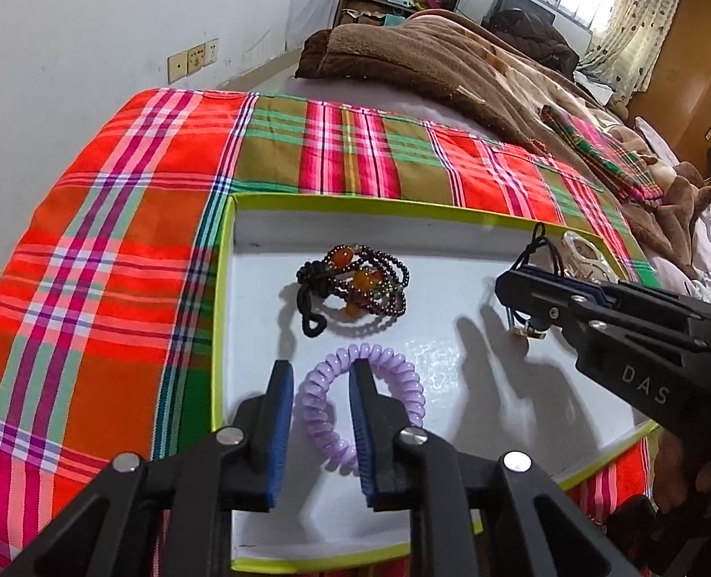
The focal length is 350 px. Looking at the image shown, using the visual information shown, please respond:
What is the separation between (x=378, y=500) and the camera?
66 mm

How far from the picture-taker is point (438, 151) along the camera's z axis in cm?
27.0

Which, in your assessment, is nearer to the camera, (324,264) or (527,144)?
(324,264)

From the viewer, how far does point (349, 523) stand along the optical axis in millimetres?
110

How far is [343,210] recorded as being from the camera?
0.555 ft

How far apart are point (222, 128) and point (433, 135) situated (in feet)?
0.595

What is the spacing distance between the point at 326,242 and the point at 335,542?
0.142 meters

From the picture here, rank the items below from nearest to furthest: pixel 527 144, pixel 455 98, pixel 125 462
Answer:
1. pixel 125 462
2. pixel 455 98
3. pixel 527 144

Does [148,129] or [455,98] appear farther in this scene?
[455,98]

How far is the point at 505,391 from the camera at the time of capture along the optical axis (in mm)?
162

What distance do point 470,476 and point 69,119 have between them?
906 mm

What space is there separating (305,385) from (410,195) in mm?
145

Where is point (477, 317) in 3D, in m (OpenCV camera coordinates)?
(0.069, 0.016, 0.184)

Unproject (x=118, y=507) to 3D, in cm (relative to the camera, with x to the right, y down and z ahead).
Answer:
(-4.7, 4.6, 4.7)

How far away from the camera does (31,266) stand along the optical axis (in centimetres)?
12.4

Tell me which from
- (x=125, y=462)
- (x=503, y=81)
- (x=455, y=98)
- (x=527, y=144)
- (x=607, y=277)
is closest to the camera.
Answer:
(x=125, y=462)

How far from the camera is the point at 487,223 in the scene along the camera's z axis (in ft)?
0.648

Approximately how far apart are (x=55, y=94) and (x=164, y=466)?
82.2 centimetres

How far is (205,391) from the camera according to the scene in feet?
0.412

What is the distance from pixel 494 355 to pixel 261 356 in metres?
0.119

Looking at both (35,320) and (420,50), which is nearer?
(35,320)

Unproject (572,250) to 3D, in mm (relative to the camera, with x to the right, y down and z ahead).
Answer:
(149, -25, 200)

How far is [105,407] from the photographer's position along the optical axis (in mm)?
107
